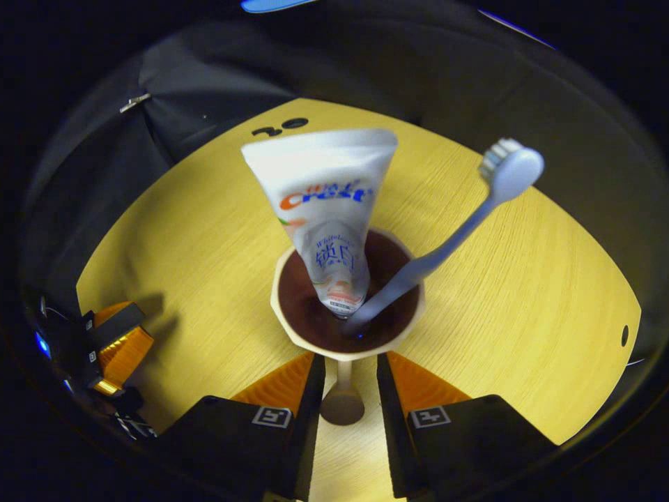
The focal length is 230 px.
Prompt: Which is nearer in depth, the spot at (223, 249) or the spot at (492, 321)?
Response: The spot at (492, 321)

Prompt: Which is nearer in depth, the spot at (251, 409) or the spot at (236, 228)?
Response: The spot at (251, 409)

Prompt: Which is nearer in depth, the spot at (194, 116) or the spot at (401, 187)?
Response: The spot at (401, 187)

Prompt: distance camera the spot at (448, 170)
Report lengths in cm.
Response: 28.6 cm

